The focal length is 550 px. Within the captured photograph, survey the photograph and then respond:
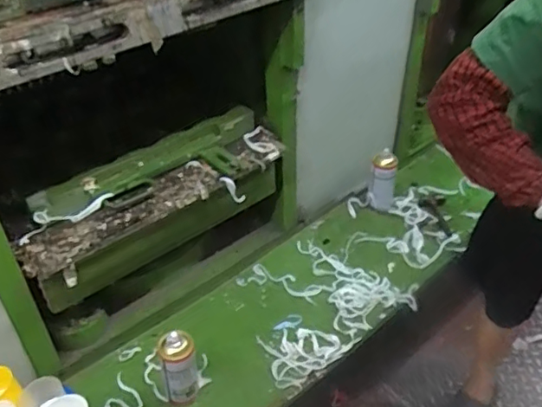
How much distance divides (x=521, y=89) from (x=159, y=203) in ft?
2.09

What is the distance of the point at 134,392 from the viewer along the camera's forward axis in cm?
102.4

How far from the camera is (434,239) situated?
1.38m

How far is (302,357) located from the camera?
1.10m

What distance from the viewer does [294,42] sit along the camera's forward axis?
3.704 ft

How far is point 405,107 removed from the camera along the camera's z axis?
1622mm

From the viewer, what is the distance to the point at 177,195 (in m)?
1.02

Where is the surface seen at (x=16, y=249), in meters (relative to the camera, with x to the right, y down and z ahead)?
(-0.428, 0.078, 0.917)

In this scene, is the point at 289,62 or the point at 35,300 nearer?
the point at 35,300

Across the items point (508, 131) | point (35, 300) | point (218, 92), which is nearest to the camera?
point (508, 131)

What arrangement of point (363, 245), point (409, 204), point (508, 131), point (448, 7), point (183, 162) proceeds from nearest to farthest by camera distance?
1. point (508, 131)
2. point (183, 162)
3. point (363, 245)
4. point (409, 204)
5. point (448, 7)

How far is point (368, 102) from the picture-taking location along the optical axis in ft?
5.09

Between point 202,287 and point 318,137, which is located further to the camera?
point 318,137

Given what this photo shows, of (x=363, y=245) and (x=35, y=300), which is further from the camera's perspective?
(x=363, y=245)

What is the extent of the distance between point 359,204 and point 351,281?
319 mm

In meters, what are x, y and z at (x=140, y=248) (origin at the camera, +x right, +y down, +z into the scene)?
(-0.249, 0.085, 1.045)

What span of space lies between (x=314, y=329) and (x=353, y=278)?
168 millimetres

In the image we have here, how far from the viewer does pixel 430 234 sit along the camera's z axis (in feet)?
4.60

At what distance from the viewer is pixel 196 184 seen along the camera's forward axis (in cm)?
104.7

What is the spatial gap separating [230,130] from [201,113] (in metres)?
0.11

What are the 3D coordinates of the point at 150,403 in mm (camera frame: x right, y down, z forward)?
(-225, 372, 1020)

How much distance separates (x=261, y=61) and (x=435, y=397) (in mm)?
1009

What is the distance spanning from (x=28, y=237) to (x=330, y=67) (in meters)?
0.85
